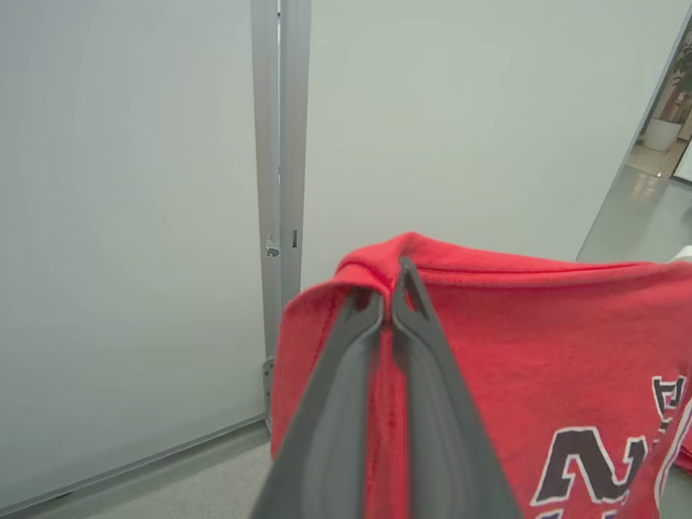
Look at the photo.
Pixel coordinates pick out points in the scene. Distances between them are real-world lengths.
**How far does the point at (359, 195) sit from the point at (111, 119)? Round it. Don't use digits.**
thirty-five centimetres

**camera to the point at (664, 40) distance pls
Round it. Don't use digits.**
sixty-nine centimetres

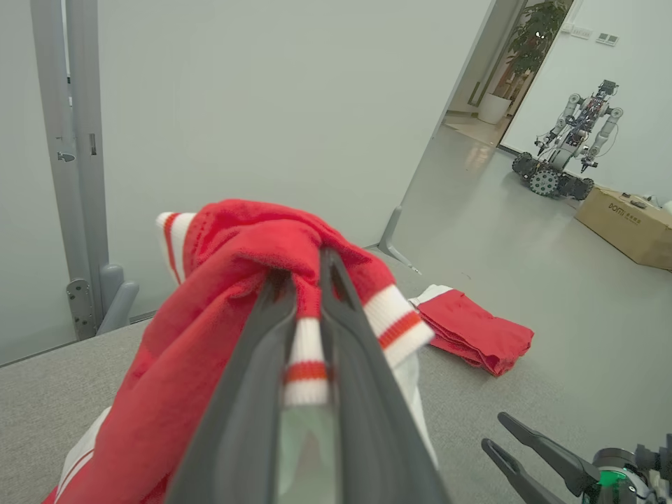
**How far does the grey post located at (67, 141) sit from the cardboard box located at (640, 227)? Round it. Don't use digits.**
three hundred three centimetres

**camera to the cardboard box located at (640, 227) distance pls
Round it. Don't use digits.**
two hundred thirty-five centimetres

